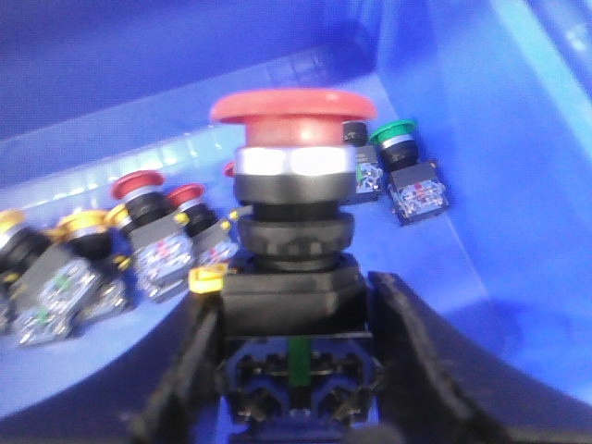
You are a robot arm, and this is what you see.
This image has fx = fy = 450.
> depth from camera for the blue bin near (x=499, y=185)
I need it in cm. Just the number.
28.5
> Quick one: depth of the red mushroom-head button near (x=291, y=105), in cm? Just the number.
8.8
> Give me the range from the camera to the surface at (x=140, y=164). I need it in cm. Just the number.
37.8
> Is the surface at (x=535, y=133) in front of the surface at (x=422, y=183), as seen from the camera? Answer yes or no.
yes
> The surface at (x=131, y=277) — depth, in cm? Just the number.
34.0
> Estimate how far from the lens the surface at (x=455, y=227) is. I need it in cm. Just the number.
35.9
> i need the depth for the surface at (x=314, y=61)
I need it in cm. Just the number.
41.4
> what's the real distance the red mushroom-head button near (x=291, y=105) to the blue bin near (x=499, y=185)
I need it in cm. Just the number.
23.5
